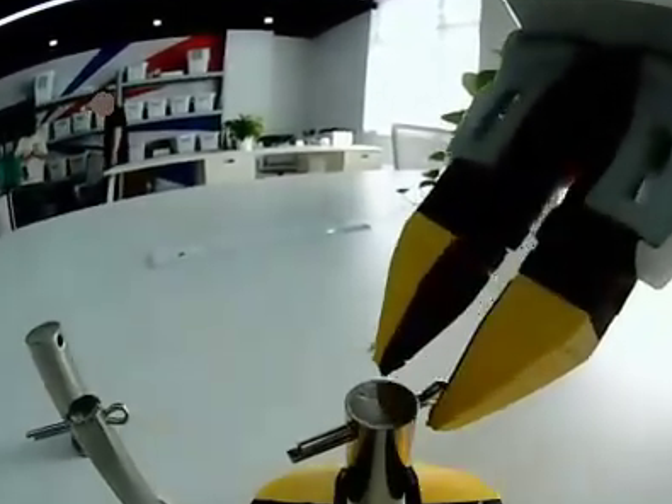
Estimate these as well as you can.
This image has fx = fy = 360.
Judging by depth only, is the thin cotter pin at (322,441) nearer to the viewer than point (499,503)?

Nope.

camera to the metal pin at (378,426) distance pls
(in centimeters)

8.2 cm.

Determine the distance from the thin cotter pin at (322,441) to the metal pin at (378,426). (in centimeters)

1.7 cm.

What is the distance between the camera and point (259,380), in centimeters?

19.0 cm.

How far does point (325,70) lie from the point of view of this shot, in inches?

196.3 in.

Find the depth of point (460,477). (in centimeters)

8.0 cm.

